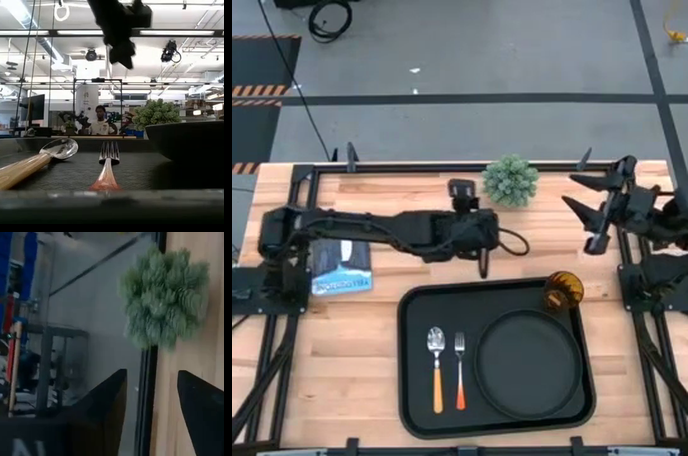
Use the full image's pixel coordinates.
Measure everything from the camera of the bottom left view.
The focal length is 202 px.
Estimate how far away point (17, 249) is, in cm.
374.2
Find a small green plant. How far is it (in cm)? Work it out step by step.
Position in the image: (167, 296)
Endpoints: (163, 253), (163, 346)
Size in pixels = 346 - 253 = 93 px
True size ≈ 12.6 cm
Depth = focal length × true size / size in pixels = 202 × 12.6 / 93 = 27.4 cm
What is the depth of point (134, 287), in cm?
26.8
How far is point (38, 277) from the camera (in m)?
4.52
